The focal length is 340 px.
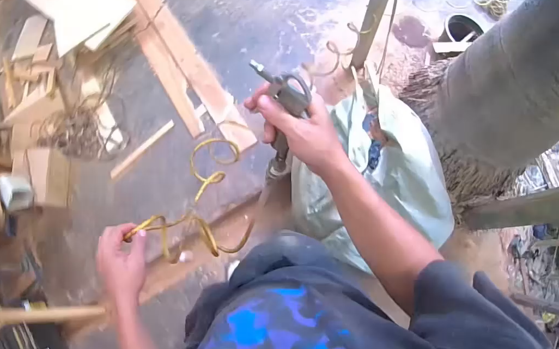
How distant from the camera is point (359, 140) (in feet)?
3.418

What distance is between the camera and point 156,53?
1788 mm

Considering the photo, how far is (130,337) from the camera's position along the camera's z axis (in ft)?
1.337

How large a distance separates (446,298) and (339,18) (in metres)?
1.837

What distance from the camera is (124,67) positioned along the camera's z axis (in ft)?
5.993

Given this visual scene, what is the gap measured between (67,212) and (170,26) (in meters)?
1.271

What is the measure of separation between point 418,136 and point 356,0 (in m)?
1.160

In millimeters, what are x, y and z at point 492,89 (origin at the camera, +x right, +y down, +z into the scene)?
(670, -278, 877)

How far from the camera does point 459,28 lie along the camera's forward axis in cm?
153.9

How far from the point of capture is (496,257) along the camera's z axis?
1.450m

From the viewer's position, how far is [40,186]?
1.452m

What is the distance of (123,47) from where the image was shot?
71.10 inches

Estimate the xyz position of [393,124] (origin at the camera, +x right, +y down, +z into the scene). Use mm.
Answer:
(405, -182, 1135)

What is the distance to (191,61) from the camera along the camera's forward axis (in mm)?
1758

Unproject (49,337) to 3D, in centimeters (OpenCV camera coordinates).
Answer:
(-133.1, 91.8, 142.0)

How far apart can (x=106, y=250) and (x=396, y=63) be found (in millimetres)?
1692
